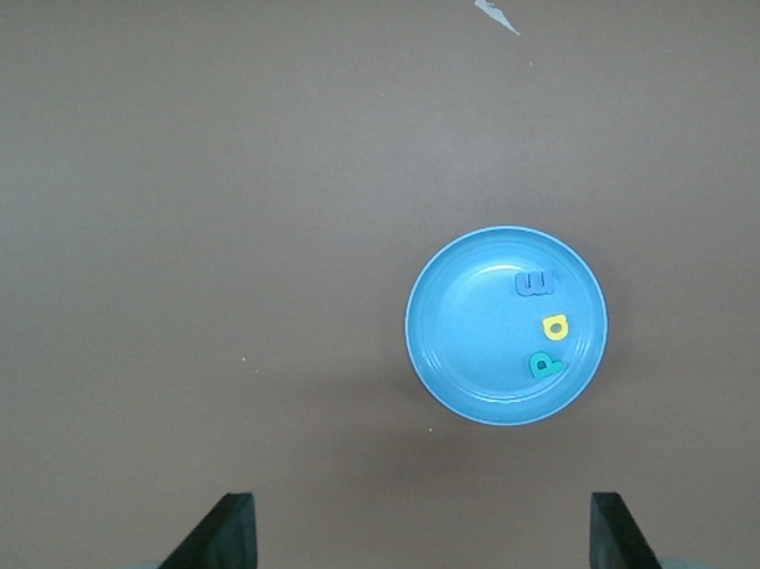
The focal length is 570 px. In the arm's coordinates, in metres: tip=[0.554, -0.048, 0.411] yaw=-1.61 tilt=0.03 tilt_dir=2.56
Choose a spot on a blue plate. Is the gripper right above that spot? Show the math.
Blue plate: pixel (506, 310)
Spot straight below the gripper: (457, 307)
Gap right in the image ≈ 0.050 m
Gap up in the image ≈ -0.004 m
Image right, in the arm's axes = (cos(yaw), sin(yaw)) = (cos(-1.61), sin(-1.61)) = (-0.039, -0.999)
Image up, in the arm's axes = (-sin(yaw), cos(yaw)) = (0.999, -0.039)
Move = gap right × image right + gap up × image up = 0.050 × (-0.039, -0.999) + (-0.004) × (0.999, -0.039) = (-0.006, -0.050) m
Target = tip + move = (0.554, -0.048) + (-0.006, -0.050) = (0.548, -0.098) m
Length of the move = √((-0.006)² + (-0.050)²) = 0.050 m
Lined up (within 0.02 m)? 0.050 ≥ 0.02, so no
